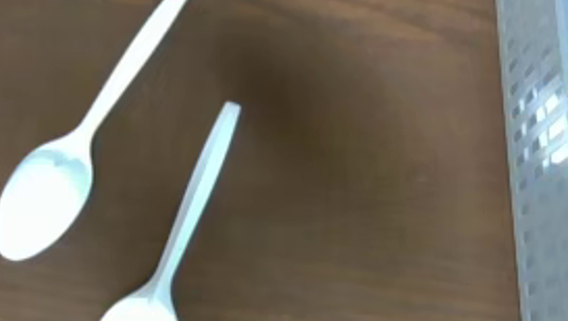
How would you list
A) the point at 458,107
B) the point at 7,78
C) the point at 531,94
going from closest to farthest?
the point at 531,94 → the point at 7,78 → the point at 458,107

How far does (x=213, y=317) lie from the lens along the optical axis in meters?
0.31

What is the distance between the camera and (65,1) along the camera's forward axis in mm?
362

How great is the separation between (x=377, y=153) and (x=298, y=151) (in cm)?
4.2

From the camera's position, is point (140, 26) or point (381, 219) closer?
point (381, 219)

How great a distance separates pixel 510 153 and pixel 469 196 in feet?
0.10

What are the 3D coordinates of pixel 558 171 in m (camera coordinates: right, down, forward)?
(0.116, 0.005, 0.283)

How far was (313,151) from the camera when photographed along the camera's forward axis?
0.35 meters

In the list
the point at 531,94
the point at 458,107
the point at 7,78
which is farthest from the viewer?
the point at 458,107

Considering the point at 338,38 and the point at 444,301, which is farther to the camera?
the point at 338,38

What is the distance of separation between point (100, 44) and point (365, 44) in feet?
0.46

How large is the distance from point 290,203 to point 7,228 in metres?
0.13

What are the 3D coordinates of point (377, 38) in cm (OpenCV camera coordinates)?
(5.2, -6.6, 37.7)

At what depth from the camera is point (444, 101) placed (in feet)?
1.21

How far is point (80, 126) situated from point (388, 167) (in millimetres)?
156

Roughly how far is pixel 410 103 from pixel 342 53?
0.05m

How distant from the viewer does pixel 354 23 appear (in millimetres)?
379

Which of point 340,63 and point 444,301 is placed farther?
point 340,63

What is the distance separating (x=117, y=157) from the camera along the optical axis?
33.6 centimetres

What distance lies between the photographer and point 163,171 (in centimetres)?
33.6

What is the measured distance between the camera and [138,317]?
0.30m

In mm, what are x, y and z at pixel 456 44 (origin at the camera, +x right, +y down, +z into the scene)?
(97, -64, 382)

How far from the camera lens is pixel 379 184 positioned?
0.35 metres
